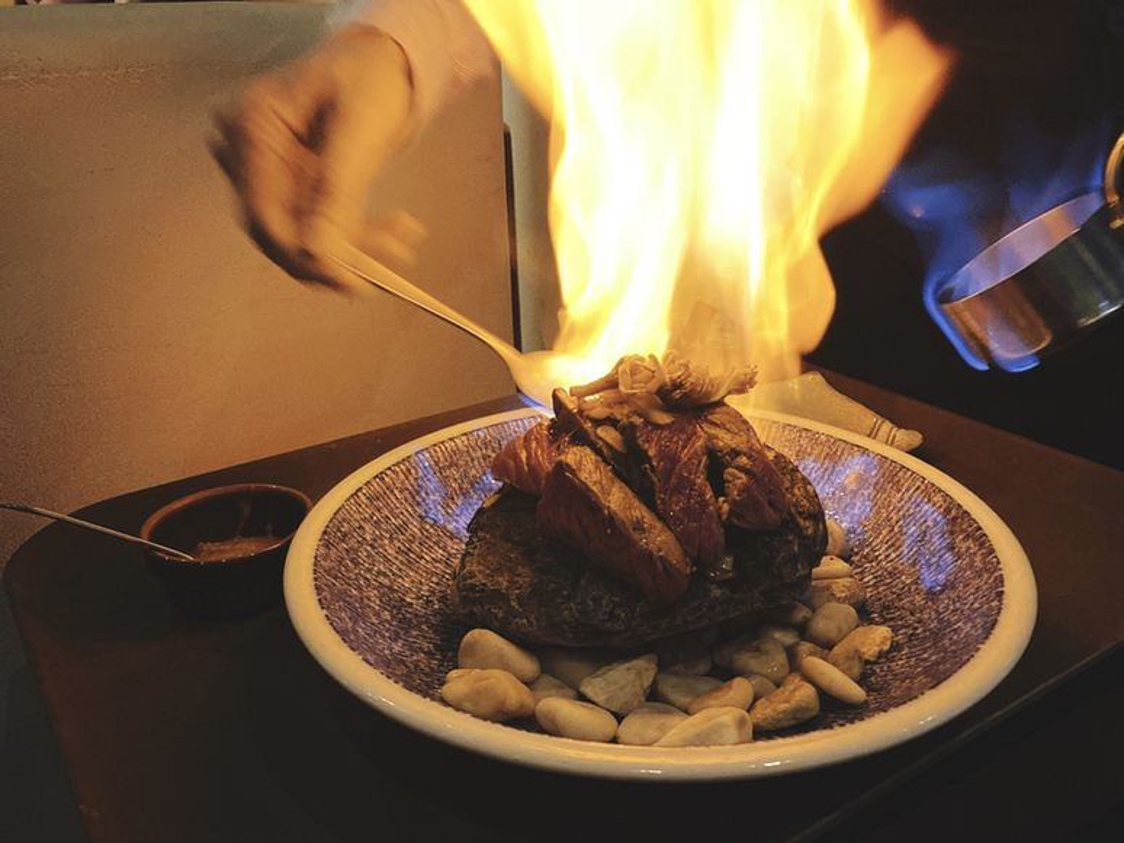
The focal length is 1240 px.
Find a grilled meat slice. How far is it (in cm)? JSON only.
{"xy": [612, 525], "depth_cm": 42.3}
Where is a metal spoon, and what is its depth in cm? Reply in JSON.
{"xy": [517, 363], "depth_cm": 57.3}
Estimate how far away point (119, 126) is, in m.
0.702
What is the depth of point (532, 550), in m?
0.452
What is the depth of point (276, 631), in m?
0.454
